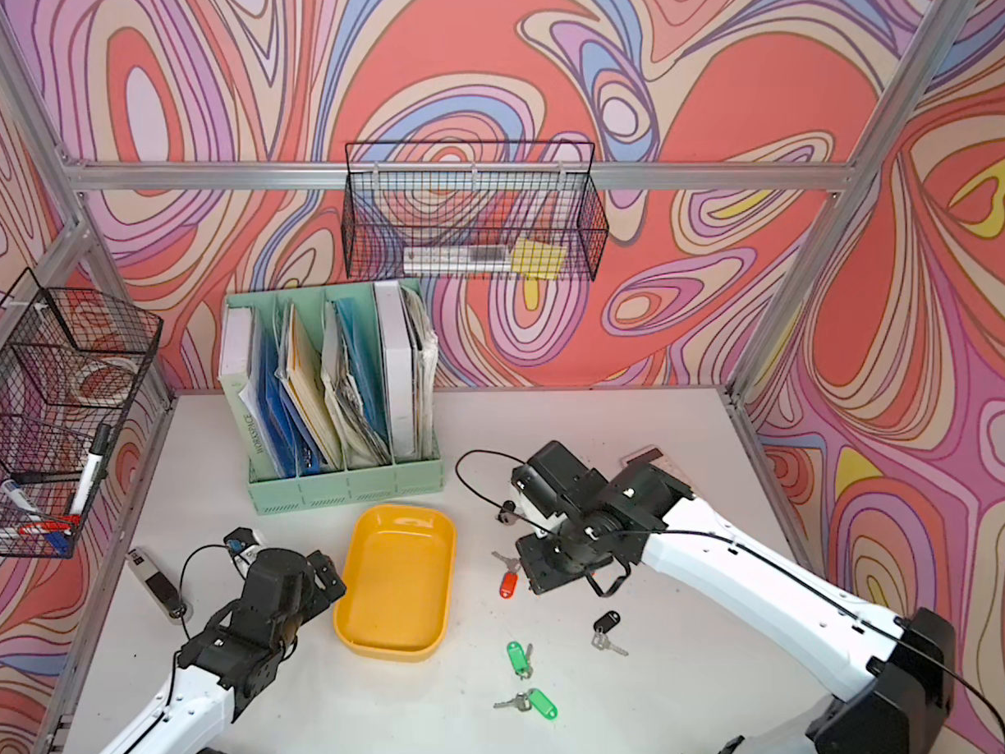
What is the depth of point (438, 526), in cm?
94.7
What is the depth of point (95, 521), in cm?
102.6
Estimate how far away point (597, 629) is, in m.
0.908
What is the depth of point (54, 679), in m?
0.911
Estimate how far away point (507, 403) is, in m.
1.249
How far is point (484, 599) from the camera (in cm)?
94.5
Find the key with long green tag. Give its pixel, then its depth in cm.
(520, 659), 88.9 cm
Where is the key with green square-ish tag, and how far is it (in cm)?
(534, 697), 84.7 cm
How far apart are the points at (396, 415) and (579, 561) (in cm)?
48.4
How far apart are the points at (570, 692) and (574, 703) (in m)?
0.019
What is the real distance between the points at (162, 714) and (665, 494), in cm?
48.2
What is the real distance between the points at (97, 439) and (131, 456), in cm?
48.4
